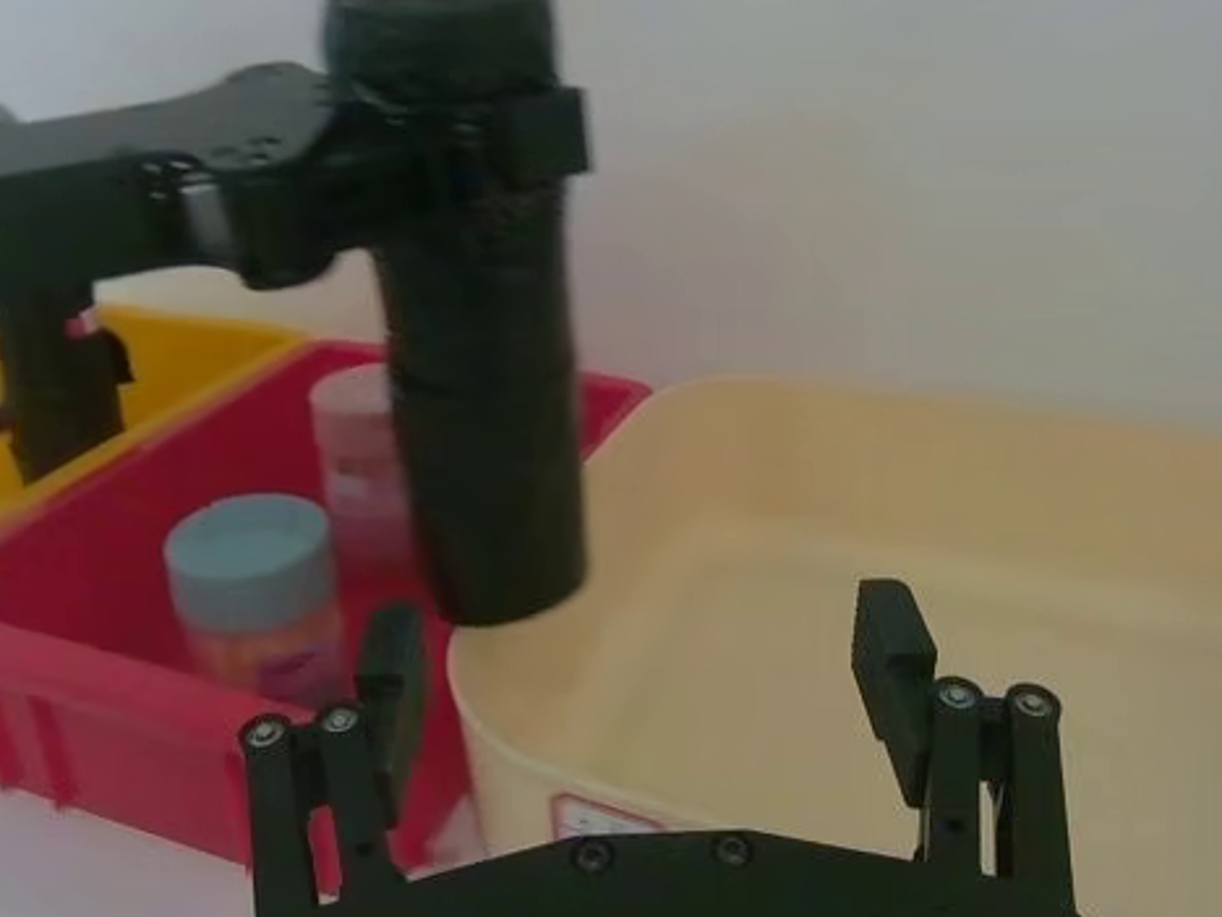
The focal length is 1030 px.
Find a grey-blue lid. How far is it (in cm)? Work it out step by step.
Position in the image: (249, 560)
Opposite edges: (168, 569), (330, 558)
Size in the image = sqrt((330 - 168)**2 + (569 - 558)**2) = 162 px
True size ~ 4.6 cm
Distance = focal length * true size / size in the image = 1030 * 4.6 / 162 = 29.2 cm
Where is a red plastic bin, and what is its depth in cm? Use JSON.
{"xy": [134, 740], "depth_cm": 29.2}
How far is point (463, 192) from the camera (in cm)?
21.6
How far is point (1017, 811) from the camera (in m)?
0.135
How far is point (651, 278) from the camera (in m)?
0.508
